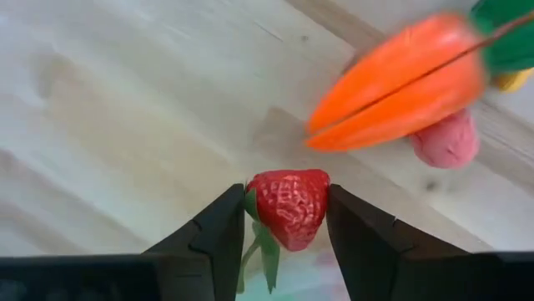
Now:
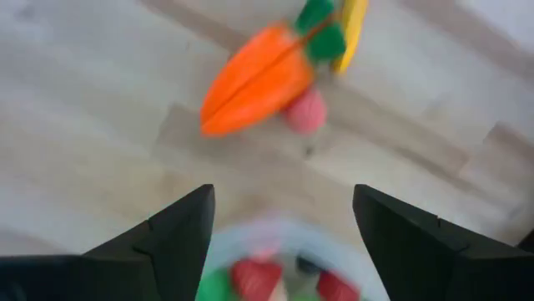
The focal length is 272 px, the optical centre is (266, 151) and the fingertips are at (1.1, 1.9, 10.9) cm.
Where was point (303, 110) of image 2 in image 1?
[451, 140]
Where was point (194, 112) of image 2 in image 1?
[296, 121]
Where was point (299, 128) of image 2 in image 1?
[435, 161]
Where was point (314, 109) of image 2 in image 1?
[466, 142]
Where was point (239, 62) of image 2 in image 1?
[375, 62]
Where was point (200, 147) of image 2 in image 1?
[295, 162]
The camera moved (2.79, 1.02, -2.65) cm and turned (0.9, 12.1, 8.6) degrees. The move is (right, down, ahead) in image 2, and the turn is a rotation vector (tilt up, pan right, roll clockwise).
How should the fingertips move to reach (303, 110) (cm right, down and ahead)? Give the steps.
In image 1: (451, 140)
Lens distortion: small
With the camera's turn undone = (451, 140) rotated by (-0.9, -12.1, -8.6) degrees = (374, 125)
Parallax in x = 374 - 303 = 71 px
Pixels from centre = 374 - 266 = 108 px
Depth = (focal length · move right - pixels from centre · move ahead) / parallax = (272 · 2.79 - 108 · (-2.65)) / 71 = (758.88 - (-286.2)) / 71 = 1045.08 / 71 = 14.7 cm
Right of the camera = (x - centre x) · depth / focal length = (303 - 266) · 14.7 / 272 = 2.0 cm
Down from the camera = (y - centre y) · depth / focal length = (110 - 151) · 14.7 / 272 = -2.2 cm
From the fingertips = (right, down, depth) - fingertips = (2.0, -2.2, 14.7) - (1.1, 1.9, 10.9) = (0.9, -4.1, 3.8) cm
Between the fingers? no
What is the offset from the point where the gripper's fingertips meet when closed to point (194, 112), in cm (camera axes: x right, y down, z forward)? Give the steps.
In image 1: (296, 121)
Lens distortion: small
With the camera's turn undone = (296, 121) rotated by (-0.9, -12.1, -8.6) degrees = (234, 125)
Parallax in x = 234 - 194 = 40 px
Pixels from centre = 234 - 266 = -32 px
Depth = (focal length · move right - pixels from centre · move ahead) / parallax = (272 · 2.79 - (-32) · (-2.65)) / 40 = (758.88 - 84.8) / 40 = 674.08 / 40 = 16.9 cm
Right of the camera = (x - centre x) · depth / focal length = (194 - 266) · 16.9 / 272 = -4.5 cm
Down from the camera = (y - centre y) · depth / focal length = (112 - 151) · 16.9 / 272 = -2.4 cm
From the fingertips = (right, down, depth) - fingertips = (-4.5, -2.4, 16.9) - (1.1, 1.9, 10.9) = (-5.6, -4.3, 6.0) cm
Between the fingers? no
